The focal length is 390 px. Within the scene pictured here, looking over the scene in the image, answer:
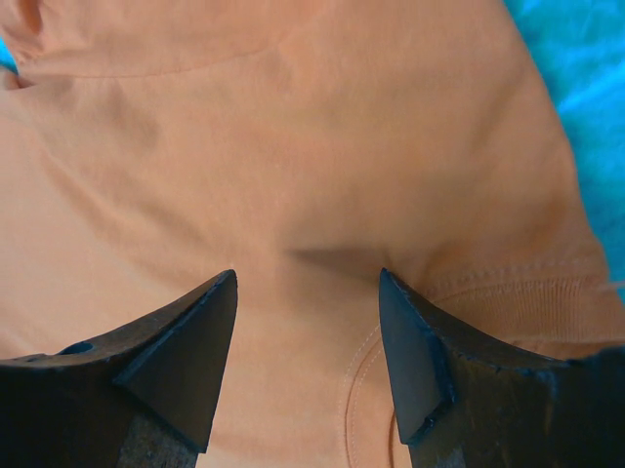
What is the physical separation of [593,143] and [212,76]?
5.33 inches

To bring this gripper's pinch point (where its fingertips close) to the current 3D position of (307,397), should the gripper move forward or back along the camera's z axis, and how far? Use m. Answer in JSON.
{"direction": "forward", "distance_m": 0.038}

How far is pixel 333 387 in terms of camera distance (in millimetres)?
178

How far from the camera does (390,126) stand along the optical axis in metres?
0.131

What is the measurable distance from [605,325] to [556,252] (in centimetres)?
2.7

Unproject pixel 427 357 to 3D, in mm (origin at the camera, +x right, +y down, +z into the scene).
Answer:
(22, 26, 80)

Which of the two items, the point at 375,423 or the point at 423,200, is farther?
the point at 375,423

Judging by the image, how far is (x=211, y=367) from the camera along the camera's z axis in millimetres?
115

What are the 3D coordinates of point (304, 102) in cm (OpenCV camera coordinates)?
(-0.6, -4.7, 14.0)

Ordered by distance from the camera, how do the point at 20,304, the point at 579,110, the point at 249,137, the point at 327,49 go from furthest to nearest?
the point at 20,304
the point at 249,137
the point at 327,49
the point at 579,110

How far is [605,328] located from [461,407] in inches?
3.57

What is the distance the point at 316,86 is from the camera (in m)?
0.136

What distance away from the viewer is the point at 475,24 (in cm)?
11.3

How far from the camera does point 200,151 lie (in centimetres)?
16.9

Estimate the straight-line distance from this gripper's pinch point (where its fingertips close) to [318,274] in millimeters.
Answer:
13

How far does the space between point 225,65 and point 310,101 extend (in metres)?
0.040

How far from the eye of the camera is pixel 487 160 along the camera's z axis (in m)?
0.122

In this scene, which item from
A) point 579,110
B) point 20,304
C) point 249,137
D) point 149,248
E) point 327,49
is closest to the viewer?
point 579,110

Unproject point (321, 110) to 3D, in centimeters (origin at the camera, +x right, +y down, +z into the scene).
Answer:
(0.1, -4.4, 13.9)

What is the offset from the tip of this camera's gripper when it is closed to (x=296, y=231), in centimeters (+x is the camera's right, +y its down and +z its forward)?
(-0.4, -1.9, 0.8)

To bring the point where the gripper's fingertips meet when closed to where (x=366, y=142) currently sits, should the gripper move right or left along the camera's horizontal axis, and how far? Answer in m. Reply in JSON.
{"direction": "right", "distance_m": 0.022}

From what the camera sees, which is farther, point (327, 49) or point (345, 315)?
point (345, 315)

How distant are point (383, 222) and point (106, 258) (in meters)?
0.166

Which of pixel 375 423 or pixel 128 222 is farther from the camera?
pixel 128 222

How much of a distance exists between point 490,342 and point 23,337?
352 millimetres

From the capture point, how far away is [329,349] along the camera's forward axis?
172 mm

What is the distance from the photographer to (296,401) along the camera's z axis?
0.625 ft
